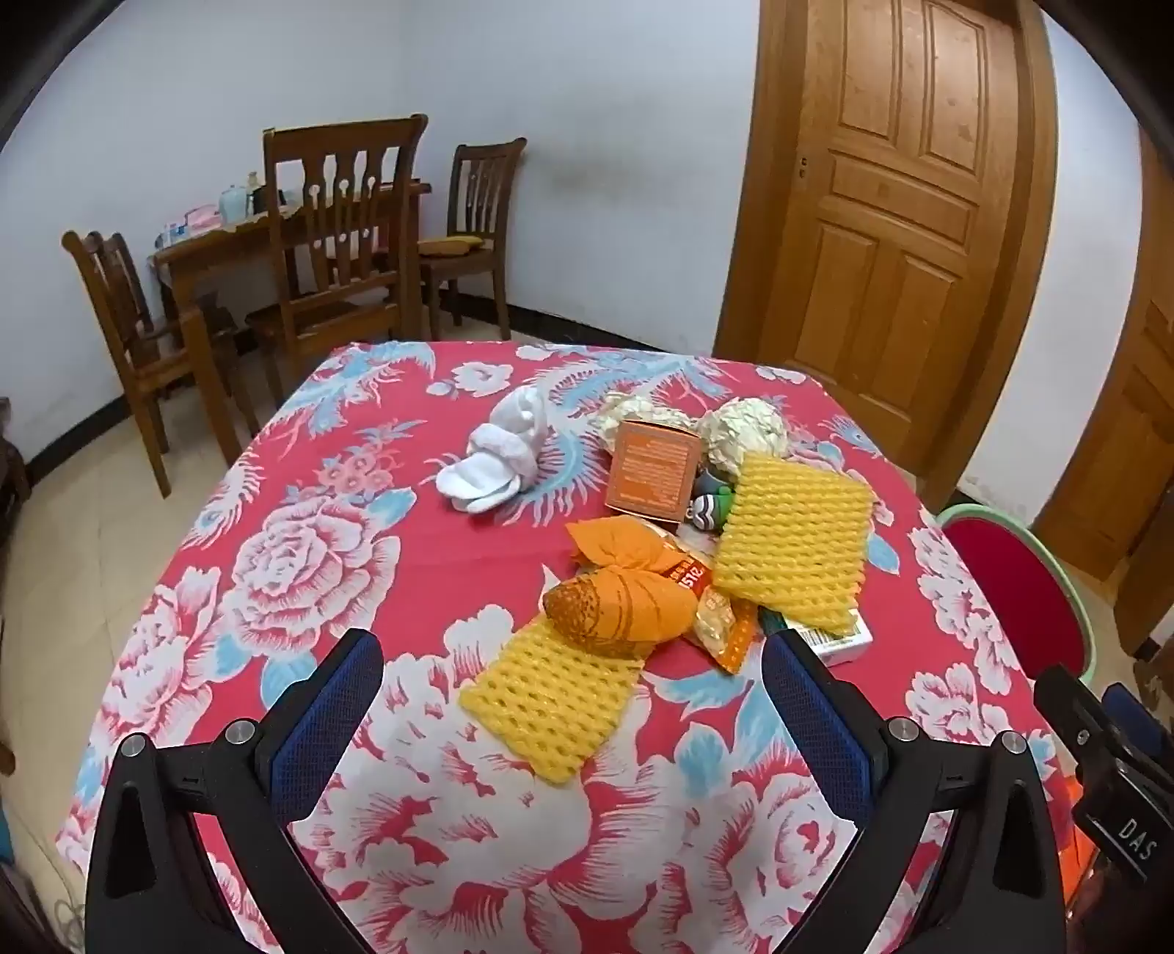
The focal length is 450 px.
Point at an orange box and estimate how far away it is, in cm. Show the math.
Position in the image: (654, 461)
Edges: (612, 461), (693, 480)
Span in the image = sqrt((693 - 612)^2 + (480 - 461)^2) = 83 px
Real span: about 4.5 cm
Depth = focal length * real span / span in the image = 450 * 4.5 / 83 = 24.4 cm
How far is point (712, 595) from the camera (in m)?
0.207
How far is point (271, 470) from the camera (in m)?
0.283
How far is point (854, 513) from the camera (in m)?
0.203
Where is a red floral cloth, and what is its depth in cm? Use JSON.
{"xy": [695, 836], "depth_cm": 13.6}
